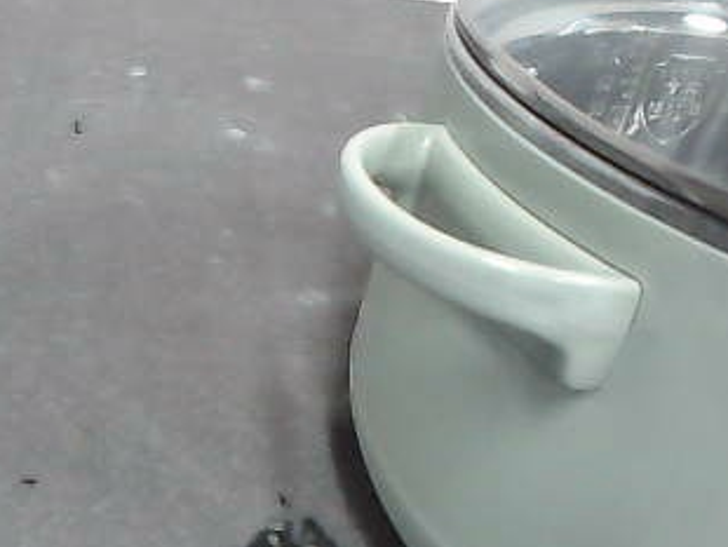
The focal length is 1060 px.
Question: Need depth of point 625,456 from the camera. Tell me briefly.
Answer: About 8.4 inches.

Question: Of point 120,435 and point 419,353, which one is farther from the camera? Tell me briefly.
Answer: Farther: point 120,435

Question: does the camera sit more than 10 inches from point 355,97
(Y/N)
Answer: Y

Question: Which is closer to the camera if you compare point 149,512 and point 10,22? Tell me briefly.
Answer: The nearer one is point 149,512.

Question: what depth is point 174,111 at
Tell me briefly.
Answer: Somewhere near 21.0 inches.

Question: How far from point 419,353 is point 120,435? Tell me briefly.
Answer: I'd say 4.4 inches.

